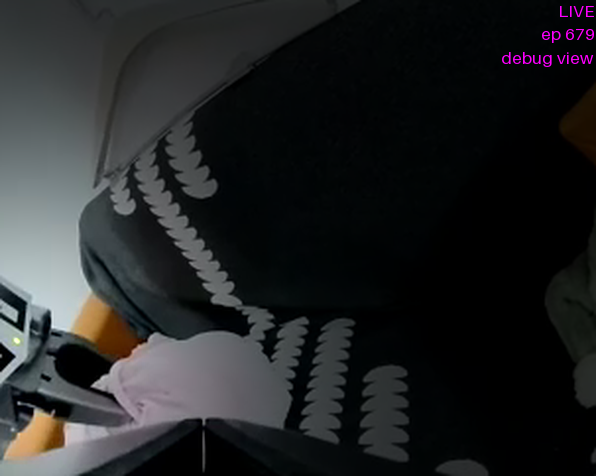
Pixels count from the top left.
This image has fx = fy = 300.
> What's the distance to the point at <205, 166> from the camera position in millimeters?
305 mm.
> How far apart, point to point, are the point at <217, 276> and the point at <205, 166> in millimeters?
147 mm.
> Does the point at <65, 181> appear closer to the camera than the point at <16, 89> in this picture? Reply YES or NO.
NO.
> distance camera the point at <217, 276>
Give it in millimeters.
375 mm.
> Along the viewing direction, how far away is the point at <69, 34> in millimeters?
245 mm.
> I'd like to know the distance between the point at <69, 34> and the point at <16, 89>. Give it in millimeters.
145 mm.
